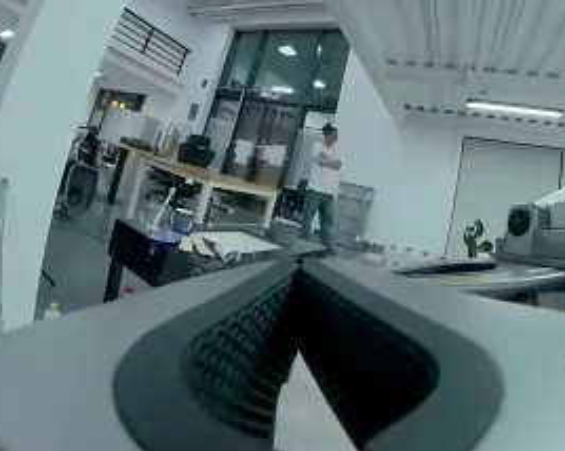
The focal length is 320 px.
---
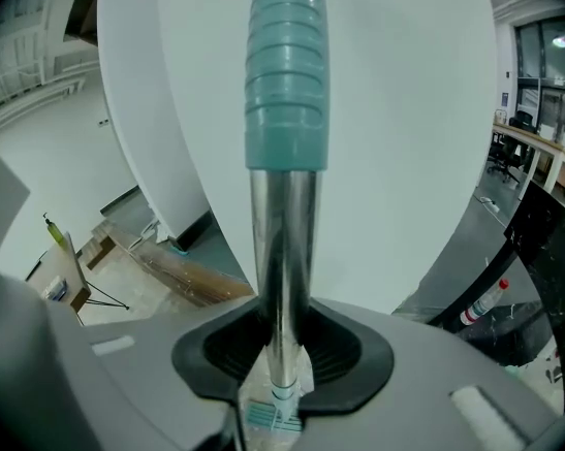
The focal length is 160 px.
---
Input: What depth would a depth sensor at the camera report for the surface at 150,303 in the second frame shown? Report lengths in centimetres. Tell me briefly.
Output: It's roughly 66 centimeters from the lens.
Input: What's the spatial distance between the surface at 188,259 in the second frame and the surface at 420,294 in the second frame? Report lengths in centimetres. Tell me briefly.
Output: roughly 119 centimeters
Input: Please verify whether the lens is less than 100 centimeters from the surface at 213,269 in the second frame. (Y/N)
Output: Y
